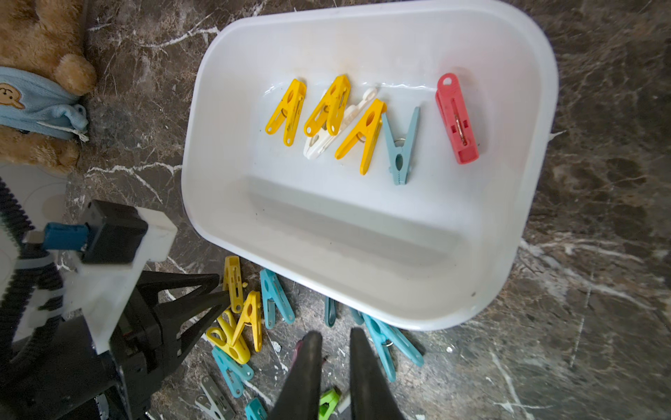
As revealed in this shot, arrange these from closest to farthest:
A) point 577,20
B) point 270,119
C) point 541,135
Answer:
point 541,135 < point 577,20 < point 270,119

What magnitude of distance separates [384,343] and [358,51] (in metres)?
0.210

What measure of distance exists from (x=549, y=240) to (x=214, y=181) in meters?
0.269

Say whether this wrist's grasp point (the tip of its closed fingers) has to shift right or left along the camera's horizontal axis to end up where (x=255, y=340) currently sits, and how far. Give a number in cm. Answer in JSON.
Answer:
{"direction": "left", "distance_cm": 8.1}

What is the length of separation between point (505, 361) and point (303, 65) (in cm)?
26.6

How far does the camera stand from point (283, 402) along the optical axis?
61mm

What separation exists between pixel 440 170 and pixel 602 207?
0.309ft

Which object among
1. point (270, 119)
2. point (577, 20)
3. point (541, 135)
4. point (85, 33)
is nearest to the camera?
point (541, 135)

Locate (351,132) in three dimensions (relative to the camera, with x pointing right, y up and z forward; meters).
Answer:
(0.015, 0.058, 0.194)

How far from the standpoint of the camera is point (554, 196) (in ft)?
0.501

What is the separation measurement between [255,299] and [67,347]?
0.428 ft

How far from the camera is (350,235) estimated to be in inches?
8.16

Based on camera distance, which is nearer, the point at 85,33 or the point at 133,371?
the point at 133,371

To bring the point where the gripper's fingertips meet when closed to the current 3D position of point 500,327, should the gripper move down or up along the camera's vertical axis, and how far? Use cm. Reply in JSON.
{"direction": "down", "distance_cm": 2.7}

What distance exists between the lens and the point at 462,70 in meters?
0.152

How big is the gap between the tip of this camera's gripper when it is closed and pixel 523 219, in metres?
0.098

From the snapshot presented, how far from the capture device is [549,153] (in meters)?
0.154

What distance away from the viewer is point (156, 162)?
1.086ft

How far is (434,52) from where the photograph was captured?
5.82 inches

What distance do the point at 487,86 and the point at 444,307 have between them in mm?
130

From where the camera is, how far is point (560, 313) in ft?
0.497

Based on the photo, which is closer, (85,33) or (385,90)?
(385,90)

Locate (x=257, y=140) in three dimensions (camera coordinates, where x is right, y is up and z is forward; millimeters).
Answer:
(-82, 67, 251)

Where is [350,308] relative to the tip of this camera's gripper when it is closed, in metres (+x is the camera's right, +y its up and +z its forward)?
(0.013, -0.026, 0.099)

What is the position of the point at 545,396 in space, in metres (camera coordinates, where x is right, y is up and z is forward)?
(0.139, -0.115, 0.154)

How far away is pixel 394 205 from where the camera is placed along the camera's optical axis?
192 mm

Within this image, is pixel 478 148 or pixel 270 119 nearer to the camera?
pixel 478 148
